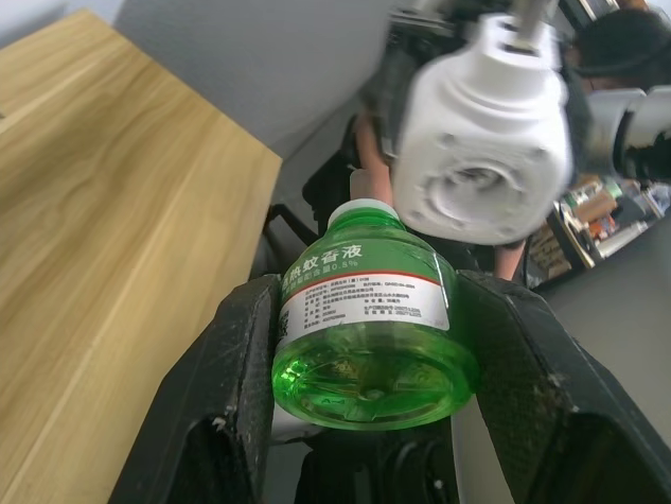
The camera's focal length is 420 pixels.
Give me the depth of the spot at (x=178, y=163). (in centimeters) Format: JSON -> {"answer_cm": 50.3}
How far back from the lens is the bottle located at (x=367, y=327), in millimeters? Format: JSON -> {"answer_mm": 73}
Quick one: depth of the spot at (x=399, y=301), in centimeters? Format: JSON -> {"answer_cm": 7.6}
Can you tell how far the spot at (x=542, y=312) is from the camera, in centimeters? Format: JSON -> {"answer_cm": 7.1}
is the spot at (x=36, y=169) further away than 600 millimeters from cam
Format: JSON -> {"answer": false}
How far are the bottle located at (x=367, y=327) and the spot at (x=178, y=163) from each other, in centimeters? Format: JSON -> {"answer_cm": 48.7}
